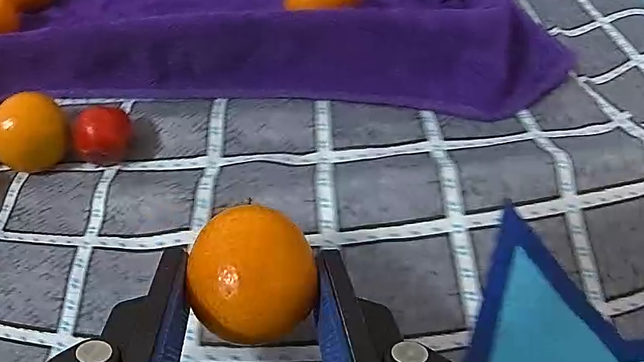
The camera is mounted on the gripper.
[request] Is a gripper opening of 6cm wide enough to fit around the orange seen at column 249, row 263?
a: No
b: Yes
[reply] b
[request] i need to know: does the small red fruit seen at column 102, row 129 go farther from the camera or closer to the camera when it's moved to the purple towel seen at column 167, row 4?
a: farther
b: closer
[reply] a
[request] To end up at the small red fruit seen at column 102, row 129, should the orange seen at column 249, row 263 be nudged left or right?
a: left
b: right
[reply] a
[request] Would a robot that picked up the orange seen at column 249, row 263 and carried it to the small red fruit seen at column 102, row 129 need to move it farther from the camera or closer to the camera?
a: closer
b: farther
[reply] b
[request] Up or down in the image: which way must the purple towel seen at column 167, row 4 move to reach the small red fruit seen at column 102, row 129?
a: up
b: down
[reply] b
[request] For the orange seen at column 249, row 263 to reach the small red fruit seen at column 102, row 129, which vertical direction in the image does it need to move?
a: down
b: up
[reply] b
